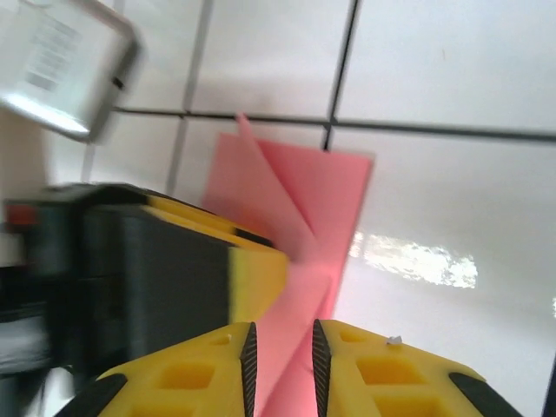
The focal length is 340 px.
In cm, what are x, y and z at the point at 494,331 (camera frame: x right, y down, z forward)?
(7.7, 4.2, 12.0)

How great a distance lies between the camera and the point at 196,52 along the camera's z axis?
21.1 cm

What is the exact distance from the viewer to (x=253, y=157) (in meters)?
0.182

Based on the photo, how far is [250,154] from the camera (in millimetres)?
183

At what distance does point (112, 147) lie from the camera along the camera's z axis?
0.822ft

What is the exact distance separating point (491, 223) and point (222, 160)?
133 mm

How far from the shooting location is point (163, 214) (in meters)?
0.123

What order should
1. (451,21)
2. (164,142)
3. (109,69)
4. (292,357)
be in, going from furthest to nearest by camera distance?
(164,142), (292,357), (451,21), (109,69)

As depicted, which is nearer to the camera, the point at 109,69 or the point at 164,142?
the point at 109,69

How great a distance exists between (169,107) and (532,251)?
0.671ft

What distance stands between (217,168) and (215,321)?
0.099m

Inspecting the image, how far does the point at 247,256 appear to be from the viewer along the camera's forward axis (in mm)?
119

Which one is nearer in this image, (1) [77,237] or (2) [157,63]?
(1) [77,237]

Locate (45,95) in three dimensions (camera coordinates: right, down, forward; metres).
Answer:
(-0.069, -0.034, 0.100)

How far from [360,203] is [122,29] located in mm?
108

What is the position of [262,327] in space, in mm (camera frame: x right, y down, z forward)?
(-7, 57, 170)

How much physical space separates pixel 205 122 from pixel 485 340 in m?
0.173

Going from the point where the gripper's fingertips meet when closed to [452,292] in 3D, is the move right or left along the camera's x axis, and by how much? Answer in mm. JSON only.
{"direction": "right", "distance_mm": 64}

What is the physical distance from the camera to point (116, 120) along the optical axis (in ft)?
0.821

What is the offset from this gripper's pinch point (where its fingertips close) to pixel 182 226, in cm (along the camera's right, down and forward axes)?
(-3.3, -3.0, 1.8)

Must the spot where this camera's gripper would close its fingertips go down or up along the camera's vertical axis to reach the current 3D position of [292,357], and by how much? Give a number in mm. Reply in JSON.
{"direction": "down", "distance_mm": 34}

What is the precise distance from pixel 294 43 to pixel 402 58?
0.186 feet

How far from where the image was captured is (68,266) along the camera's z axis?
100mm

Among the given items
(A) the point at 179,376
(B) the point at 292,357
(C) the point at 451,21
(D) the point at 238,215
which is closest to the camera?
(A) the point at 179,376

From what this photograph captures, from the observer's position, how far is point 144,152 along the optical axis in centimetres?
23.0

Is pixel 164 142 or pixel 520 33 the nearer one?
pixel 520 33

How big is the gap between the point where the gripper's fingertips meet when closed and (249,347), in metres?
0.011
